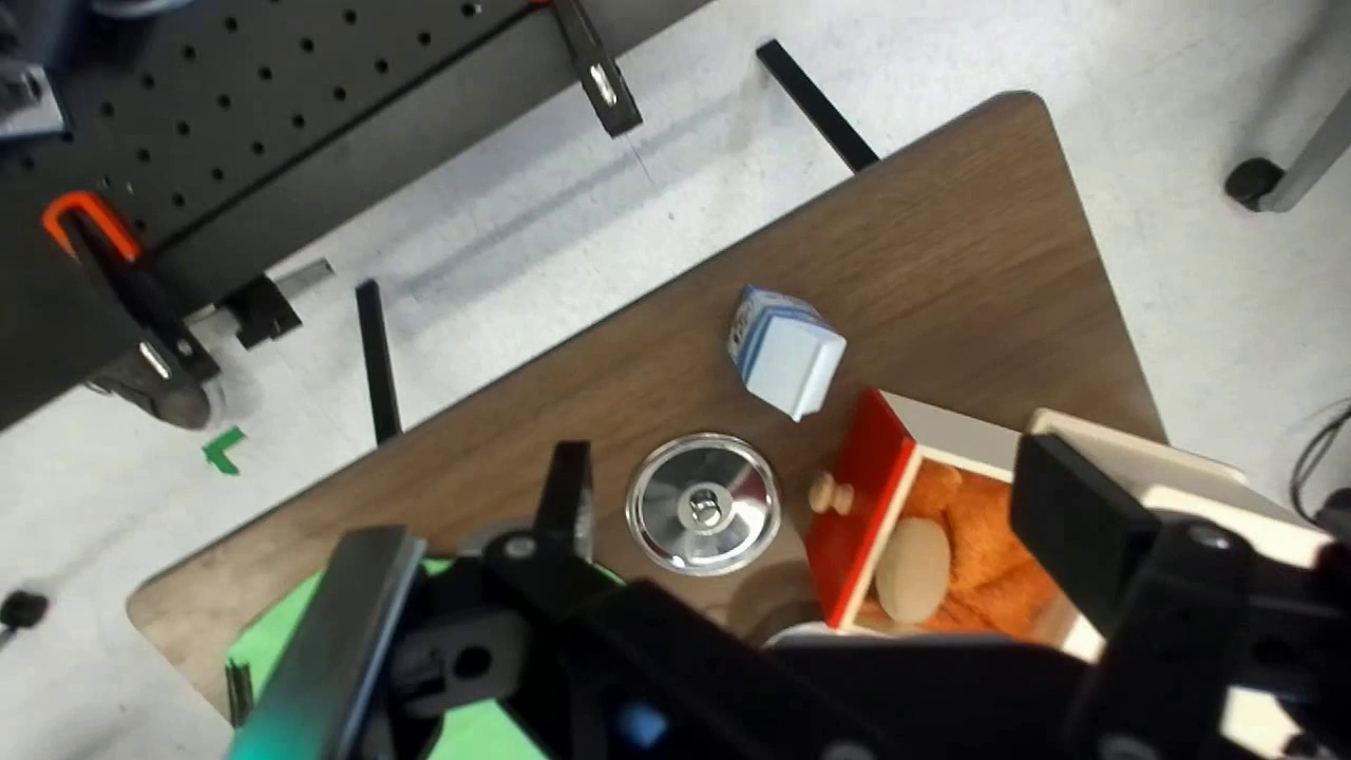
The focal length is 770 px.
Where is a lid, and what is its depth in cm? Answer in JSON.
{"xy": [701, 508], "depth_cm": 48.4}
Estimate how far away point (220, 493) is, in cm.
124.0
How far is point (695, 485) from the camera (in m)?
0.48
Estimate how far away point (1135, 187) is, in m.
1.22
